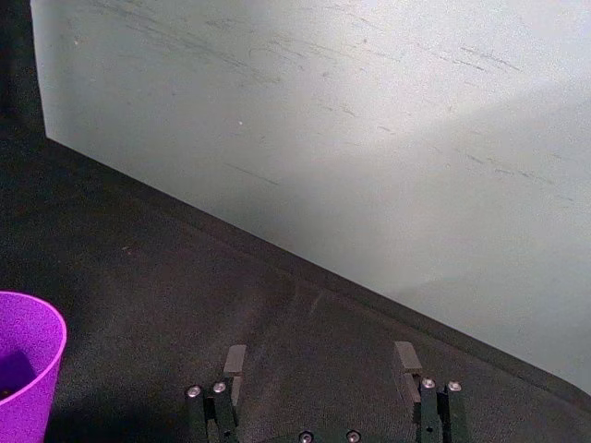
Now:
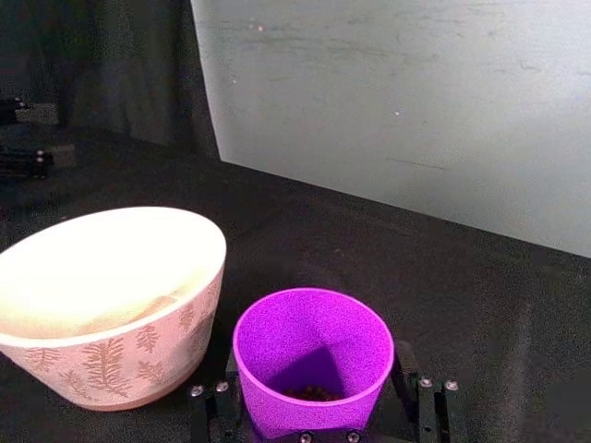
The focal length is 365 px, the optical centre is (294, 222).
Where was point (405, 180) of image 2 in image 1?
[240, 188]
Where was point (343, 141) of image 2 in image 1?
[186, 137]
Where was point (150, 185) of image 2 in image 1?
out of view
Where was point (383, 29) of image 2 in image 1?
[238, 39]
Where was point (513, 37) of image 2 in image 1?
[341, 83]
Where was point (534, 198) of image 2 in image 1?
[340, 224]
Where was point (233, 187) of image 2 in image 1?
[29, 162]
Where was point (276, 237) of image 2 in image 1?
[59, 225]
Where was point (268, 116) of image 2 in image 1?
[110, 92]
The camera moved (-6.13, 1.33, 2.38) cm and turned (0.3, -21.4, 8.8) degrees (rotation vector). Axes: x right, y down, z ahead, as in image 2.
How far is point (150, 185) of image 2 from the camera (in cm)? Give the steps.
Same point in image 1: out of view, so can't triangulate
Depth by eye ≈ 49.8 cm
